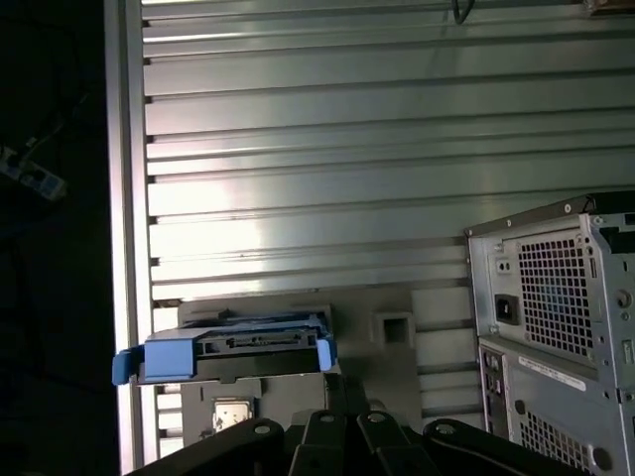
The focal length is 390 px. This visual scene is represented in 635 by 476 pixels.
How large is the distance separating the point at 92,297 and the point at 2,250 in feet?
1.007

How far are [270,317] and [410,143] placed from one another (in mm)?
215

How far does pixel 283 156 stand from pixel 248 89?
7.5 cm

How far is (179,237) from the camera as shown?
14.65 inches

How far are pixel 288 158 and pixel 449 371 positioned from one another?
0.835 ft

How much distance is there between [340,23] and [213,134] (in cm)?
17.0

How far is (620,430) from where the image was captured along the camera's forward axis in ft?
0.650

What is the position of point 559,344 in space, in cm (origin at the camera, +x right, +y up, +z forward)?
(16.6, -7.0, 26.7)

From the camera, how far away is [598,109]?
390mm

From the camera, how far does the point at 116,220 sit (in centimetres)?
37.0

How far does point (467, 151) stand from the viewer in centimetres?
38.4

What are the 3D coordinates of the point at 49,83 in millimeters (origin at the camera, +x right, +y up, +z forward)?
(-845, 503, 1221)

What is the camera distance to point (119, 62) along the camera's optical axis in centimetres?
38.1

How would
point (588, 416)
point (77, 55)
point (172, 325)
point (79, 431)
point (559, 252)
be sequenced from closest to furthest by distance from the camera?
point (588, 416)
point (559, 252)
point (172, 325)
point (79, 431)
point (77, 55)

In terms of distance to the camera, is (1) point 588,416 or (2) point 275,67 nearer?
(1) point 588,416

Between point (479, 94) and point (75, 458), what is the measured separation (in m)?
1.399

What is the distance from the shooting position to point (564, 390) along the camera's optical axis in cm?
24.0

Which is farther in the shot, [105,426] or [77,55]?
[77,55]

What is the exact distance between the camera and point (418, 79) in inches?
15.30

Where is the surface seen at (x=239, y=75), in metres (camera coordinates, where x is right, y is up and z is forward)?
(-0.077, 0.165, 0.385)

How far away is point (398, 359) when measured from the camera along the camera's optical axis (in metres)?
0.363

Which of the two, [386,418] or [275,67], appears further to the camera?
[275,67]

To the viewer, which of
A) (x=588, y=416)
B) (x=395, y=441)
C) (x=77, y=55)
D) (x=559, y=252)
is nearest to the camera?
(x=395, y=441)
